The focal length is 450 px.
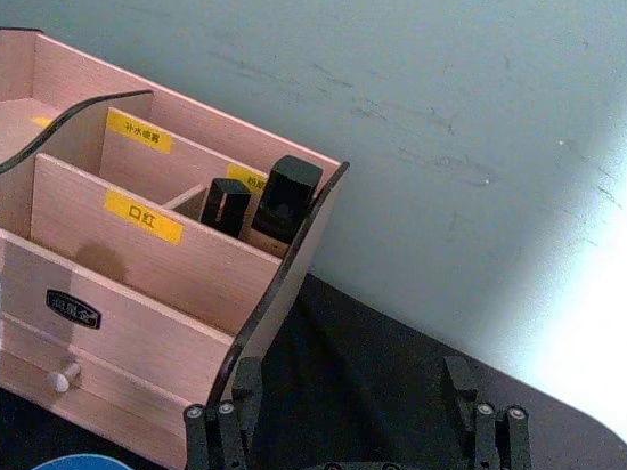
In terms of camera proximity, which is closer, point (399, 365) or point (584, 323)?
point (399, 365)

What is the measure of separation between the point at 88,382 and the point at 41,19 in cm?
39.0

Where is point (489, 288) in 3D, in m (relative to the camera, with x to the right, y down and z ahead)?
(0.163, 0.049, 0.409)

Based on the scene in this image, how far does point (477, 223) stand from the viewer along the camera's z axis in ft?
1.282

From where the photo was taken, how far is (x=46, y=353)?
24.9 centimetres

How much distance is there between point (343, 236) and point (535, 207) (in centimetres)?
17.3

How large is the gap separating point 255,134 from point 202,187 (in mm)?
65

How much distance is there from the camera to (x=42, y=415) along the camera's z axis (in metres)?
0.245

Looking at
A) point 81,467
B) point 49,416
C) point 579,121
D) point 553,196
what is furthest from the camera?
point 553,196

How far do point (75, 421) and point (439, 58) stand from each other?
1.142 feet

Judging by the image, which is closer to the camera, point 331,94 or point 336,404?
point 336,404

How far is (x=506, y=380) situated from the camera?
406 mm

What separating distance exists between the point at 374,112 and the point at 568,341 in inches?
10.83

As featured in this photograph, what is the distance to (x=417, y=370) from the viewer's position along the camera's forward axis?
372 millimetres

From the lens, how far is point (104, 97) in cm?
30.5

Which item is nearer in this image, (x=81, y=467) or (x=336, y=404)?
(x=81, y=467)

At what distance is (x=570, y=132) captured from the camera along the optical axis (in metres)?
0.342

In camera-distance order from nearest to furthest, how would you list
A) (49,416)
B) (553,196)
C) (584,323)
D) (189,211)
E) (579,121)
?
(49,416) < (189,211) < (579,121) < (553,196) < (584,323)

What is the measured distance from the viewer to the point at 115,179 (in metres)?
0.329

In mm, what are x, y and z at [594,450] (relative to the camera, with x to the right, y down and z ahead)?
(234, 179, 364)

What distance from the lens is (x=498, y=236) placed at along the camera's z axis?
38.9cm

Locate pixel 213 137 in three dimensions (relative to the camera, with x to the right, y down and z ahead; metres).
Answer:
(-0.078, -0.077, 0.354)

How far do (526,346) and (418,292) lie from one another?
4.43 inches
